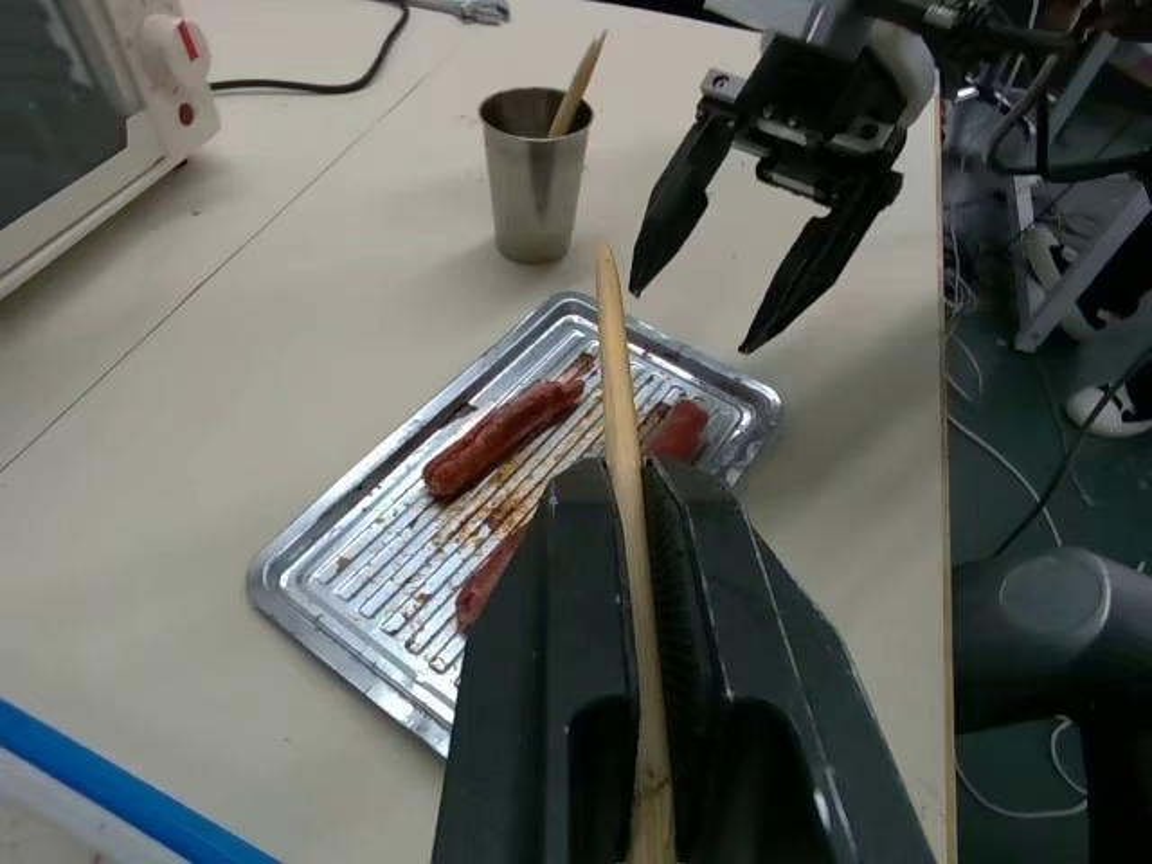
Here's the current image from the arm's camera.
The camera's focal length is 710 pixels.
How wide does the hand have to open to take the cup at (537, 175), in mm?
53 mm

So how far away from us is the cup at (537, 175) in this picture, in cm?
39.0 cm

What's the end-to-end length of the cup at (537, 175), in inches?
4.0 in

